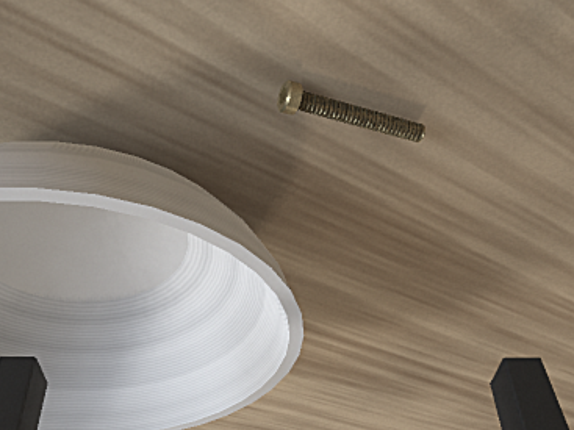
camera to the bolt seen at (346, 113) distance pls Roughly 135 mm.
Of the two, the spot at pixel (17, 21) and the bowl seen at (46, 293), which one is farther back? The bowl seen at (46, 293) is the farther one.
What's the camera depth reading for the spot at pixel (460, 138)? I'd say 150 mm.
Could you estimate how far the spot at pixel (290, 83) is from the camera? Close to 130 mm.
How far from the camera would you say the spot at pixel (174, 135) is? Depth: 141 mm.
